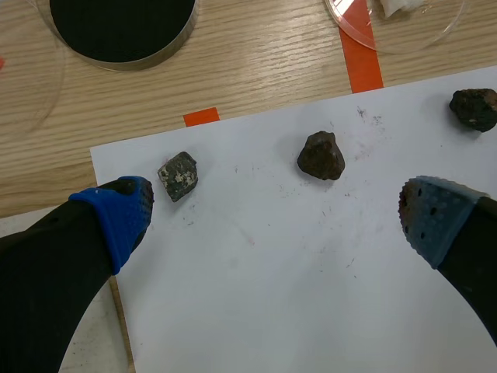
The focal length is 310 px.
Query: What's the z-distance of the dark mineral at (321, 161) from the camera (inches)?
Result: I'd say 6.5 in.
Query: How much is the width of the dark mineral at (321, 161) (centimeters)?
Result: Best guess: 2.6 cm.
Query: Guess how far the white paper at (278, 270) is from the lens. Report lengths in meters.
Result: Roughly 0.181 m from the viewpoint.
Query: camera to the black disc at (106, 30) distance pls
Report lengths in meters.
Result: About 0.172 m from the camera.
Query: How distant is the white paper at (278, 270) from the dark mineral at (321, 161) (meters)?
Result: roughly 0.069 m
